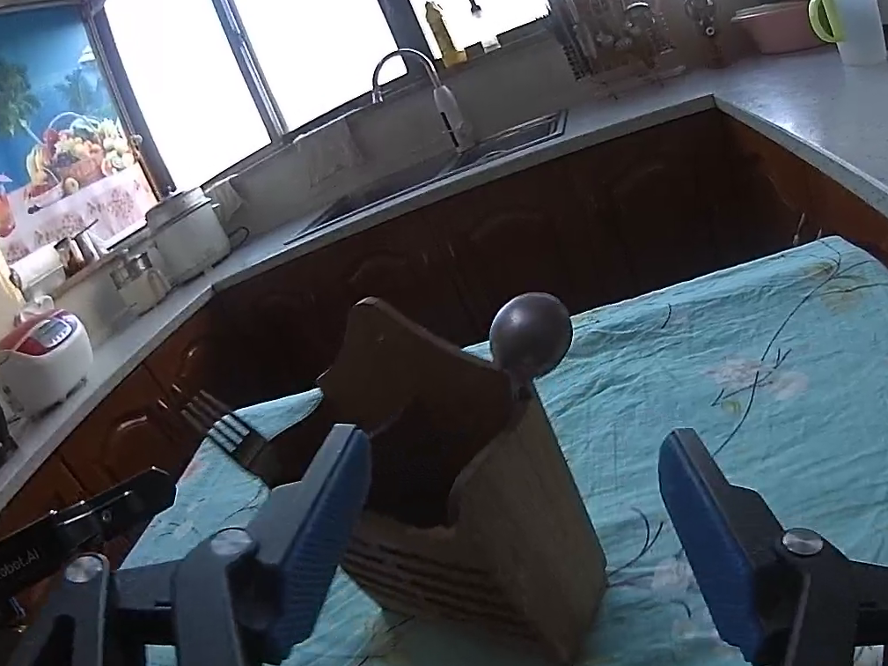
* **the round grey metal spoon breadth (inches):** 1.5
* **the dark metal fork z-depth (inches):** 9.7
